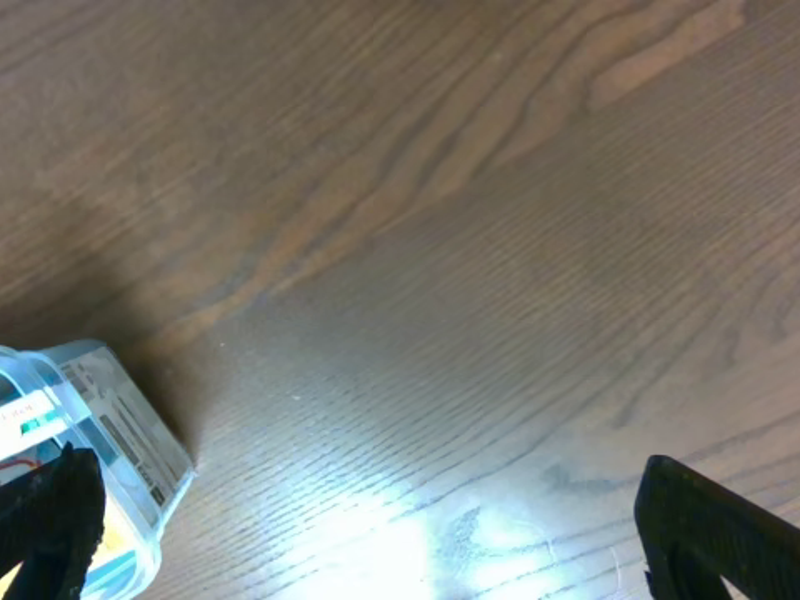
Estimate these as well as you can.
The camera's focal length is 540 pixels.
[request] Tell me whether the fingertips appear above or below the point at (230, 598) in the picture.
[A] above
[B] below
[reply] A
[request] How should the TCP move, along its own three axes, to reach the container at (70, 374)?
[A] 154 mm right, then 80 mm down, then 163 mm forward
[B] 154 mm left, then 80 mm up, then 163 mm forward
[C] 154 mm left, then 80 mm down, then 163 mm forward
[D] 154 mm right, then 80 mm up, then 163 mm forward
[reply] C
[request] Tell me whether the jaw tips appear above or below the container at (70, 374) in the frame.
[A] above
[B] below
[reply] B
